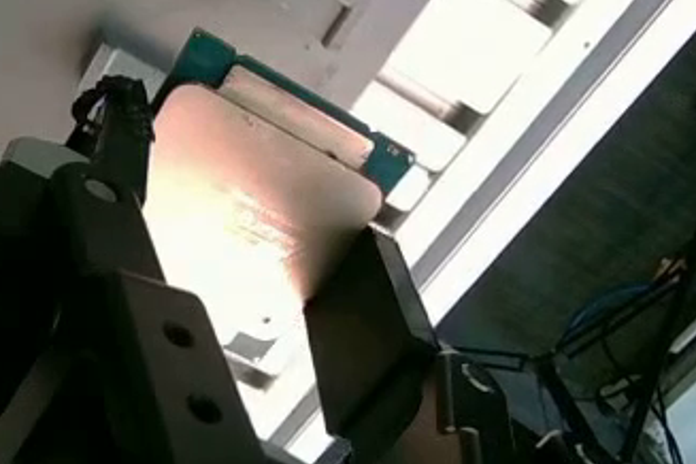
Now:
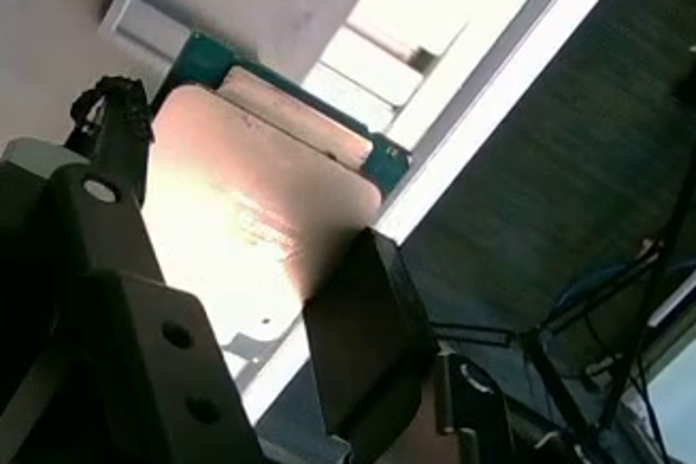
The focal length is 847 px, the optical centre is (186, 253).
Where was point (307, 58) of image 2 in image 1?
hidden
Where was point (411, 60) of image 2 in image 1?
[451, 118]
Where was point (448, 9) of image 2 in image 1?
[496, 60]
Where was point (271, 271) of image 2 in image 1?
moved
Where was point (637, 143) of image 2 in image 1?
[657, 159]
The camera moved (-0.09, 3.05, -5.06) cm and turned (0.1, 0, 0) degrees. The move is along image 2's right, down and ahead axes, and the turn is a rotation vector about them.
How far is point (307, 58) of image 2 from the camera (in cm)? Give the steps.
Match in image 1: hidden, so can't triangulate
Depth ≈ 30.7 cm
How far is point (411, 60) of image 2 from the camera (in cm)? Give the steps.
Match in image 1: (451, 118)
Lens distortion: small
Without the rotation = (451, 118) rotated by (-0.1, 0, 0) degrees = (451, 120)
Shift in y = 120 - 60 = 60 px
Pixels from centre = 120 - 253 = -133 px
Depth = (focal length × move down - pixels from centre × move ahead) / shift = (847 × 3.05 - (-133) × (-5.06)) / 60 = (2583.35 - 672.98) / 60 = 1910.37 / 60 = 31.8 cm
